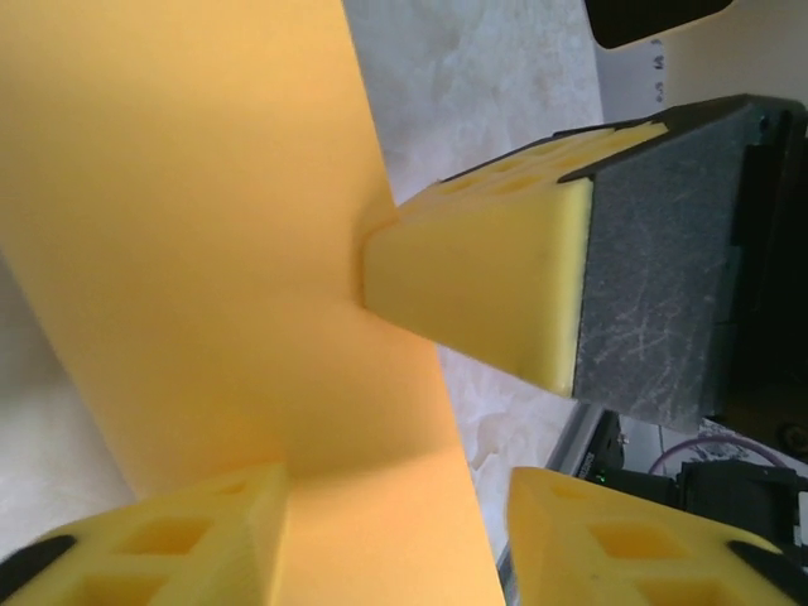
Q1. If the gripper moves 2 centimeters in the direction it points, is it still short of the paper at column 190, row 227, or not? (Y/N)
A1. N

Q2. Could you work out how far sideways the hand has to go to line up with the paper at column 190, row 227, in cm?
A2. left by 3.5

